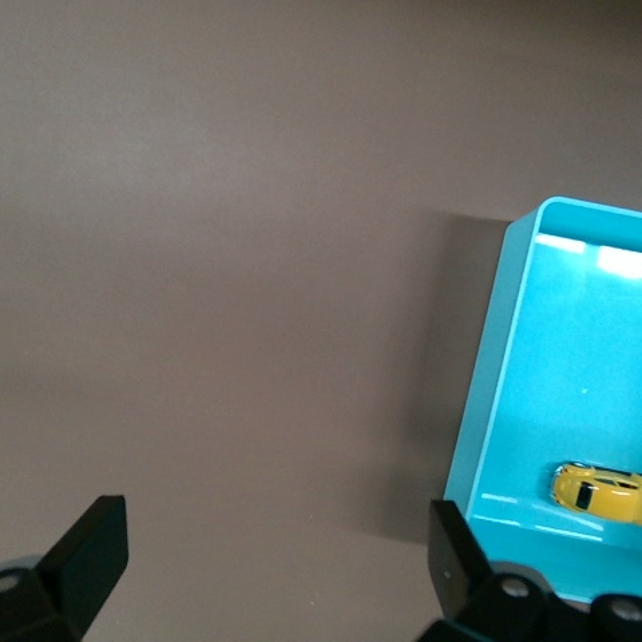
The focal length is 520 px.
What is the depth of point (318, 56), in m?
0.47
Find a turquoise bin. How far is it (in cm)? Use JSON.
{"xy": [609, 360], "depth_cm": 49.5}
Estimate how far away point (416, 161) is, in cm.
48.2
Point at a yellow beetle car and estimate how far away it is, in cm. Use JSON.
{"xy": [609, 494], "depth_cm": 47.8}
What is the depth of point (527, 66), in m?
0.47
